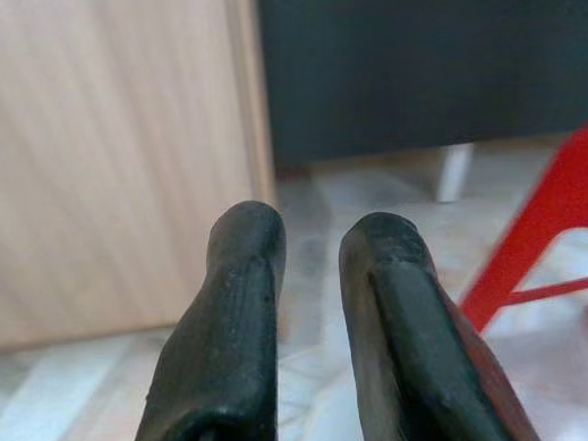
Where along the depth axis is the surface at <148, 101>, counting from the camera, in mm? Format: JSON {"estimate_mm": 422}
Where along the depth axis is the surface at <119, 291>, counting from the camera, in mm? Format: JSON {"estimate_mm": 612}
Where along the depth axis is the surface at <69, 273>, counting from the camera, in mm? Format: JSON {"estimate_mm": 572}
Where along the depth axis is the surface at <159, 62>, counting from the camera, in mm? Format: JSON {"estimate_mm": 398}
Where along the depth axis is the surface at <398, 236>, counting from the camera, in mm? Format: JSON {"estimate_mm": 88}
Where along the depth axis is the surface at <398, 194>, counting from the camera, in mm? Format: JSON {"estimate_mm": 950}
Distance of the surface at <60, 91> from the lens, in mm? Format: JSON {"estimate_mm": 404}
